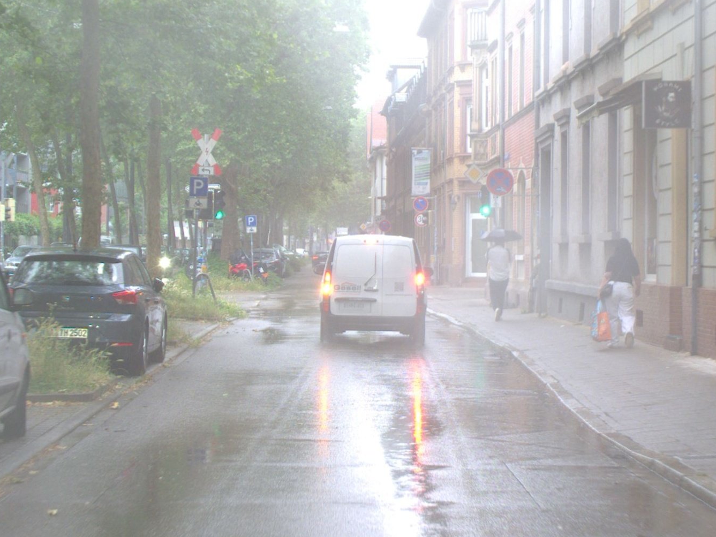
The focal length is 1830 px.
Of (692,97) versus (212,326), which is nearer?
(692,97)

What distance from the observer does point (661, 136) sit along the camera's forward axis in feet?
92.1

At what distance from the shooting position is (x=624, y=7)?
1220 inches

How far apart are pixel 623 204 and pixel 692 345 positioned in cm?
716

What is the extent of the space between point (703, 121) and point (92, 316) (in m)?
8.28

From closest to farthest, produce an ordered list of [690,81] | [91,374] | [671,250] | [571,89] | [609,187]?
[91,374] < [690,81] < [671,250] < [609,187] < [571,89]

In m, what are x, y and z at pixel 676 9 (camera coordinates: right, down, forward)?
(4.49, -3.62, 25.85)

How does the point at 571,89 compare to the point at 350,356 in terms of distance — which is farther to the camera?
the point at 571,89

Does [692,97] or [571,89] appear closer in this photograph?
[692,97]

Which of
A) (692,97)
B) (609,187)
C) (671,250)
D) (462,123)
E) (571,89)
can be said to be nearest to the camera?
(692,97)

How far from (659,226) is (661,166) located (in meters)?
0.91

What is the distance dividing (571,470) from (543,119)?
3127 centimetres

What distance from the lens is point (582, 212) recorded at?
1452 inches

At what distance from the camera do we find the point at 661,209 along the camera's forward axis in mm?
28084

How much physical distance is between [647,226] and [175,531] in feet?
64.3

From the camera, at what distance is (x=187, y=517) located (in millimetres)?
10264

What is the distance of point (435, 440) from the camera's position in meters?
29.5

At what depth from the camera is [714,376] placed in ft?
66.9

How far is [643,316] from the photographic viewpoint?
2621cm

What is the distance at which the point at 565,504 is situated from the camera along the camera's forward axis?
1121 cm

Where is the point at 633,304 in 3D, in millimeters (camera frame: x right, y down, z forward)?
(3939, 506, 26235)

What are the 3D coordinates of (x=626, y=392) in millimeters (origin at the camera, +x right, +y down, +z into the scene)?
(2863, 1312, 19569)

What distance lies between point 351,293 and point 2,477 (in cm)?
1788
